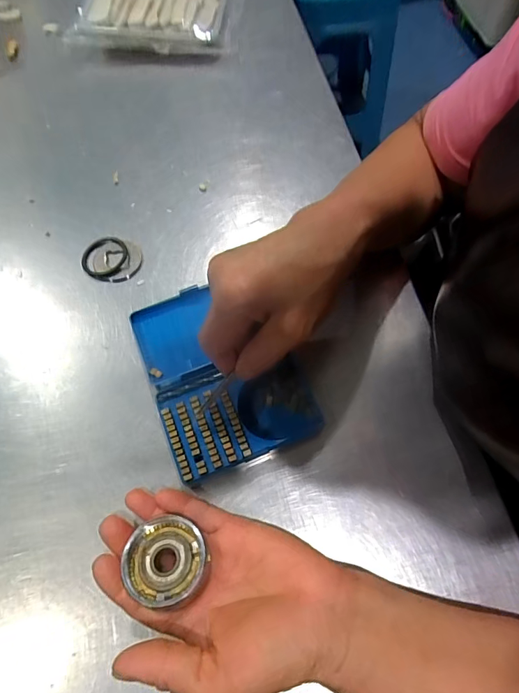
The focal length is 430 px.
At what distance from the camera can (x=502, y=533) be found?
0.282 meters

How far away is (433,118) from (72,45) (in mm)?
422

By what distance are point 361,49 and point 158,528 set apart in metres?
1.705

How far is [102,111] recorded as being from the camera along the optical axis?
0.468 metres

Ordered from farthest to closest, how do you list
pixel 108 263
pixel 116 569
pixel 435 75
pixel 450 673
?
pixel 435 75 > pixel 108 263 > pixel 116 569 > pixel 450 673

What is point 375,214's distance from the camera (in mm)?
273

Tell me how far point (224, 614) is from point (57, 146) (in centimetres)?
46.0

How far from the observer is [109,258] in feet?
1.239

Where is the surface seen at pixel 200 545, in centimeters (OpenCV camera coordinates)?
(-3.5, 11.8, 25.5)

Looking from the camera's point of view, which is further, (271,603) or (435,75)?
(435,75)

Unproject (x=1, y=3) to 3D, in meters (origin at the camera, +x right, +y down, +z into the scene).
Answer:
(-0.329, -0.436, 0.546)

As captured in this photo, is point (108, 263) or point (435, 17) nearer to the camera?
point (108, 263)

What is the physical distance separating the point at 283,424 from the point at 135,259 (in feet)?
0.642

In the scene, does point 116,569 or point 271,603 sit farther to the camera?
point 116,569

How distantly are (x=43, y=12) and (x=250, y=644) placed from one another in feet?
2.373

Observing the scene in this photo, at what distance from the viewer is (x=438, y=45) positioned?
153.9cm

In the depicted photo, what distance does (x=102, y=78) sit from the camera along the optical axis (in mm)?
488

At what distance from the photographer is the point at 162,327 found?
341 mm

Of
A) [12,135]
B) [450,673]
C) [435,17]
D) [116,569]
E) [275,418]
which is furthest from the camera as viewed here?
[435,17]

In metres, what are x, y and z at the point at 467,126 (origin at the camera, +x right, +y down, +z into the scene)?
(0.143, -0.151, 0.295)

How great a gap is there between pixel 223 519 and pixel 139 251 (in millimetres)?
237

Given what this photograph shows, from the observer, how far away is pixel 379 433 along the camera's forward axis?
30.9cm

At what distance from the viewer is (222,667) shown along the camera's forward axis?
20.2cm
